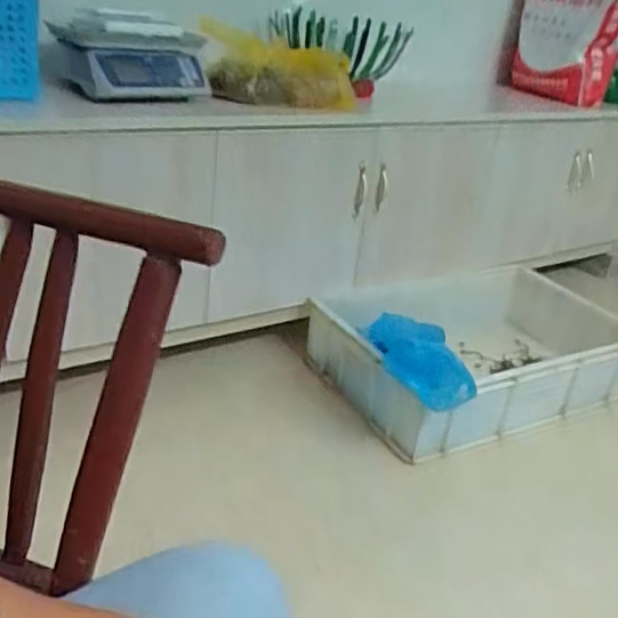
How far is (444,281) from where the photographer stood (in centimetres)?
164.3

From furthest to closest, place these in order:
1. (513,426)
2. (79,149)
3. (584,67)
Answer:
(584,67) → (513,426) → (79,149)

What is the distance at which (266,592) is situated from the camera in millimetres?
433

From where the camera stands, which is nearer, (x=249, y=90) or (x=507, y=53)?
(x=249, y=90)

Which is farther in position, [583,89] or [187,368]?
[583,89]

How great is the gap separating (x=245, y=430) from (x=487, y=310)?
72.9 centimetres

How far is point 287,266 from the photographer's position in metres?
1.64

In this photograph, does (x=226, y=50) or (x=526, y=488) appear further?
(x=226, y=50)

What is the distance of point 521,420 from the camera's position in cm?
144.4

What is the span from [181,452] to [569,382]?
2.732 feet

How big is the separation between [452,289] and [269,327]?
0.47 meters

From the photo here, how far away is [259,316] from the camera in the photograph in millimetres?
1560

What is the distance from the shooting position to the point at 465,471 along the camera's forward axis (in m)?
1.25

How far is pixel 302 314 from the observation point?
1.56 meters

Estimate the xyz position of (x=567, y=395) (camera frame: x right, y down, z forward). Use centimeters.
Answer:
(56.8, 19.1, 146.9)

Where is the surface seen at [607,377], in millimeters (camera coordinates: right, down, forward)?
(674, 155, 1509)

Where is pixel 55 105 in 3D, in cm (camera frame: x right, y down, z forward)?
(-55.0, -44.1, 144.6)

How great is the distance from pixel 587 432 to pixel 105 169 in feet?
3.57

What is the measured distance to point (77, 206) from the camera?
23.67 inches

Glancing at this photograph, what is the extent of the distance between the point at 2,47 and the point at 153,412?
72.9cm

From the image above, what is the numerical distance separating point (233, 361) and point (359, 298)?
36.4cm

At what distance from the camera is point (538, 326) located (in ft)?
5.73

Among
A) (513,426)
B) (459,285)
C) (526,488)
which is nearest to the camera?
(526,488)
